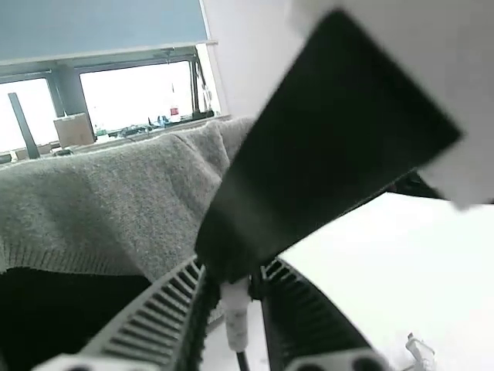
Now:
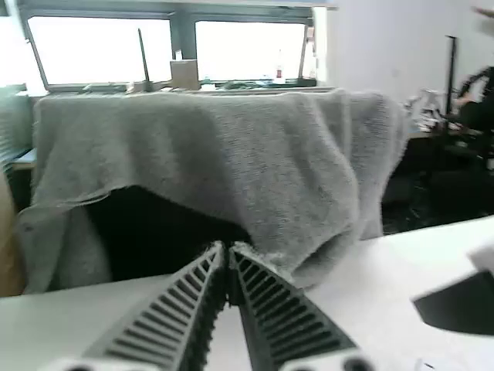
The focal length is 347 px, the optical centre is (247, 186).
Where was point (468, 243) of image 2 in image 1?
[362, 231]
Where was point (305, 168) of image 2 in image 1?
[192, 203]
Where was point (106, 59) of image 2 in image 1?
out of view
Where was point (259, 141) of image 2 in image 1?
[141, 188]
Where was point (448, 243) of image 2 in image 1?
[346, 236]
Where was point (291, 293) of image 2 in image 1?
on the gripper
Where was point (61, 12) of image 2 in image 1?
out of view
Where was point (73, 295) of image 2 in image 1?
out of view
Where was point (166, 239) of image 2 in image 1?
[67, 312]
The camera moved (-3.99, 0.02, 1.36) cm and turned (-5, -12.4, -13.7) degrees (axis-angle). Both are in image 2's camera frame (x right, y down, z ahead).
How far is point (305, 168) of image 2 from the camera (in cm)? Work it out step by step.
In image 1: (192, 203)
Lens distortion: small
With the camera's turn undone = (192, 203) rotated by (5, 12.4, 13.7) degrees = (268, 168)
Shift in x = 268 − 305 = -37 px
Pixels from centre = 268 − 247 = 21 px
Depth = (focal length × move right − pixels from centre × move ahead) ÷ shift = (347 × (-3.99) − 21 × 1.36) ÷ (-37) = (-1384.53 − 28.56) ÷ (-37) = -1413.09 ÷ (-37) = 38.2 cm
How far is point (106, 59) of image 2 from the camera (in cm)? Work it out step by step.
In image 1: out of view, so can't triangulate
Depth ≈ 223.0 cm
